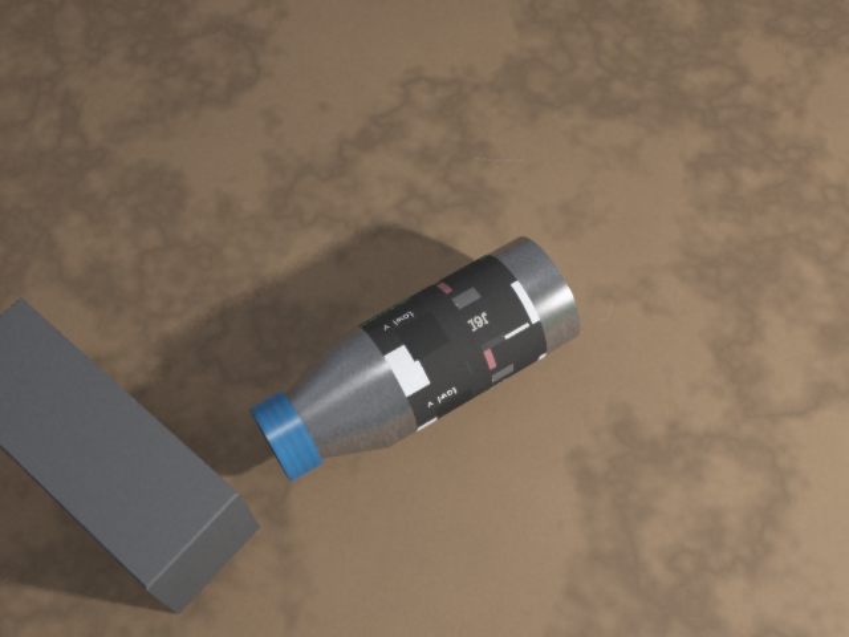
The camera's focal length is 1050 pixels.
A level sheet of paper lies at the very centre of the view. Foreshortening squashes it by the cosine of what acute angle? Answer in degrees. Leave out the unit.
25
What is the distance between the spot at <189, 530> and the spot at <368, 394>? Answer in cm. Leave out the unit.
7.3
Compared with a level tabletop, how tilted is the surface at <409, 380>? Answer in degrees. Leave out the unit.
32
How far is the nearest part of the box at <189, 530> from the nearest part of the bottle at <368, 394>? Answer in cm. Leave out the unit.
1.7
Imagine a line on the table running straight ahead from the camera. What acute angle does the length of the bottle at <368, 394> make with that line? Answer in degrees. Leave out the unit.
60
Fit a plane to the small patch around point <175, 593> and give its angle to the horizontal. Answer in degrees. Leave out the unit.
90
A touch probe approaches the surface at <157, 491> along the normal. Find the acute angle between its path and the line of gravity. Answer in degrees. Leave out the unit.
0
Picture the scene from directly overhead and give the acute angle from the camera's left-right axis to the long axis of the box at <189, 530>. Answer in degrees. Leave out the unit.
41
